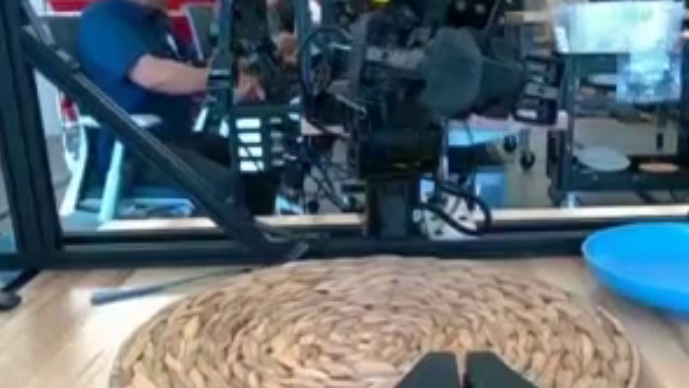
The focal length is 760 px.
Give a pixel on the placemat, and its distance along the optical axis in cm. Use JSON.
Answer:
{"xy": [372, 354], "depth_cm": 53.0}

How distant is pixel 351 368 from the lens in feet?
1.68

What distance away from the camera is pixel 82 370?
1.792 ft

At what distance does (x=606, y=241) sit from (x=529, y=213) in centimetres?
13.3

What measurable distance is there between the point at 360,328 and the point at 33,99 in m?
0.40

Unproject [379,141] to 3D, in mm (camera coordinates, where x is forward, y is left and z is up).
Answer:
(712, -34, 47)

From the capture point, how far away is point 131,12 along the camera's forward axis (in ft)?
7.11

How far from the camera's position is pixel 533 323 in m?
0.56

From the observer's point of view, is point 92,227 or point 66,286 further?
point 92,227

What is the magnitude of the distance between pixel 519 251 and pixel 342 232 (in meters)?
0.19

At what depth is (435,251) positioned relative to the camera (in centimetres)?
77.3

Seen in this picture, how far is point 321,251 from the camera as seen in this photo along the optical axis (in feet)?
2.55

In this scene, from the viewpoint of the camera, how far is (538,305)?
1.966ft

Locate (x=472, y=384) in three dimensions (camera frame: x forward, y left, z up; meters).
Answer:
(0.089, -0.016, -0.023)

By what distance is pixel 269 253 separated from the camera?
2.532 feet

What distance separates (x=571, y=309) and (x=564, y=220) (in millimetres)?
239
